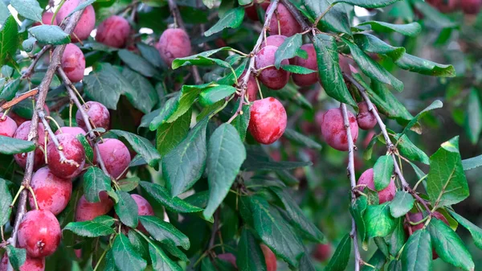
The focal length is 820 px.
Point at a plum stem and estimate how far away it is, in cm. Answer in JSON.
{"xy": [34, 121], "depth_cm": 65.9}
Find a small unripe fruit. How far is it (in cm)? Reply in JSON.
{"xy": [39, 233], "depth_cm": 61.7}
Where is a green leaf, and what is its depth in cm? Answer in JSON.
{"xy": [222, 164], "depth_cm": 57.9}
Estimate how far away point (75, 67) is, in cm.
77.1
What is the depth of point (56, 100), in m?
0.854
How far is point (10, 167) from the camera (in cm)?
75.7
